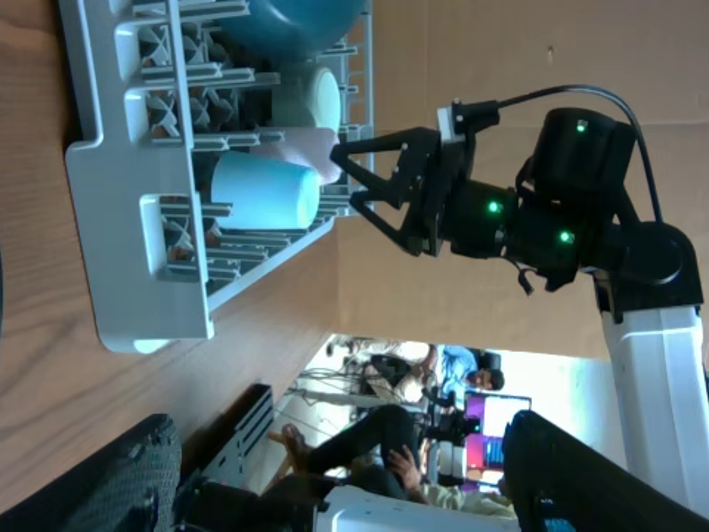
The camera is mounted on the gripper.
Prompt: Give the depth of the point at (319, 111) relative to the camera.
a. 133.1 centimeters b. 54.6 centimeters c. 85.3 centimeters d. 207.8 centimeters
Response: b.

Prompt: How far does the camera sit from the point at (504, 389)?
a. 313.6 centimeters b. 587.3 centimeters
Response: a.

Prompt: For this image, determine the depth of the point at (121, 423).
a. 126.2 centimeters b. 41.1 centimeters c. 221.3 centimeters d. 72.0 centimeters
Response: b.

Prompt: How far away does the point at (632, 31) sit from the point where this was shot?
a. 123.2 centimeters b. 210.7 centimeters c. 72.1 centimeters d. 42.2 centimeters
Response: c.

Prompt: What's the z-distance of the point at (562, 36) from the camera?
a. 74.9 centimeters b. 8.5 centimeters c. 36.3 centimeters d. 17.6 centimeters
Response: a.

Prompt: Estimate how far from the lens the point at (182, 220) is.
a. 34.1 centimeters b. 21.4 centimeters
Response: a.

